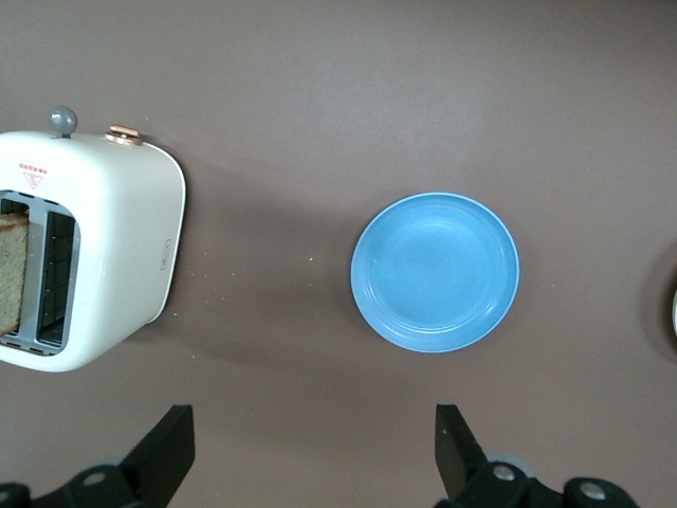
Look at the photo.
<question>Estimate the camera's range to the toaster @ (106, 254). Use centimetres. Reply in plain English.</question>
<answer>The z-distance from the camera to the toaster @ (106, 254) is 36.6 cm.</answer>
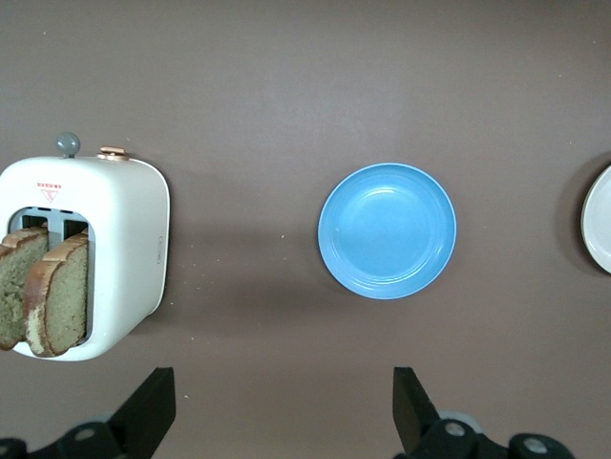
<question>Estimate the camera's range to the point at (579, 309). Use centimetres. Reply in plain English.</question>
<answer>The z-distance from the camera to the point at (579, 309) is 58.4 cm.</answer>
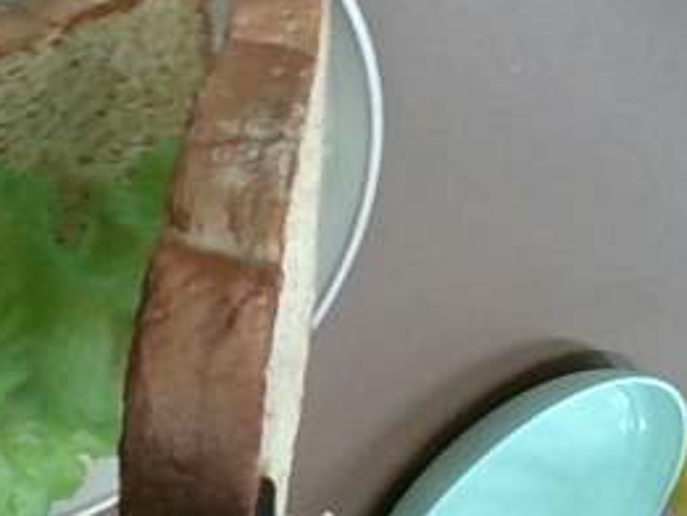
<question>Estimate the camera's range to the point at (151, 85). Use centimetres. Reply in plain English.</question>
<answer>The z-distance from the camera to the point at (151, 85) is 23.5 cm.</answer>
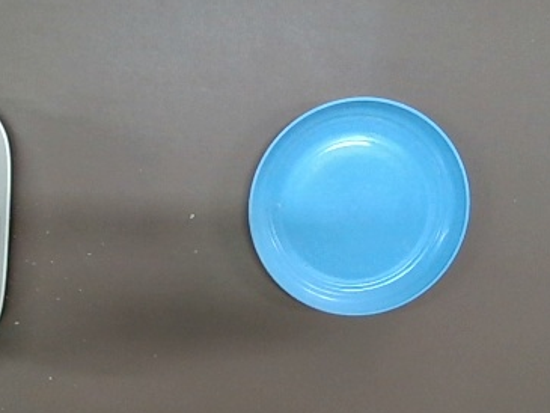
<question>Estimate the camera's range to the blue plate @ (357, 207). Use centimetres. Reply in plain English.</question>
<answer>The z-distance from the camera to the blue plate @ (357, 207) is 54.7 cm.</answer>
